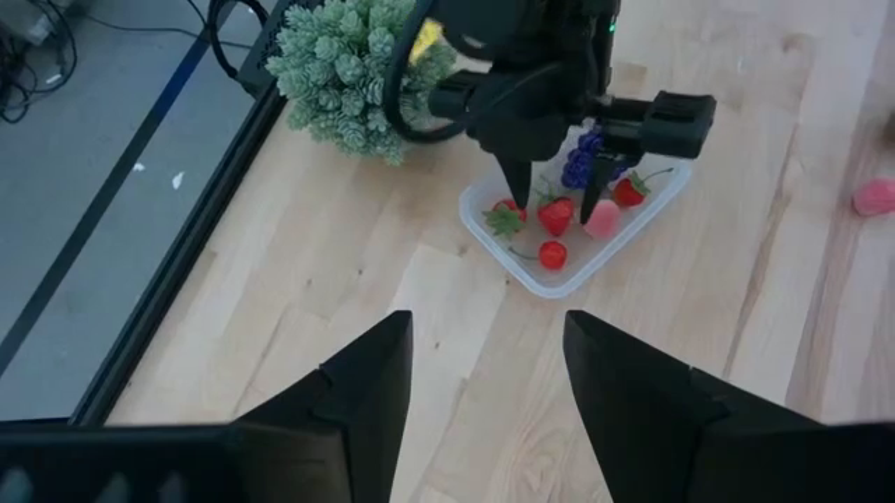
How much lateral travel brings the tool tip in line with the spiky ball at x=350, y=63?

left by 8.6 cm

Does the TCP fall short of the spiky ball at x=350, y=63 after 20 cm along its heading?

yes

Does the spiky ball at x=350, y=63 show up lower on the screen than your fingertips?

no

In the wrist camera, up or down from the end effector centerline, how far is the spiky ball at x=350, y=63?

up by 7.5 cm

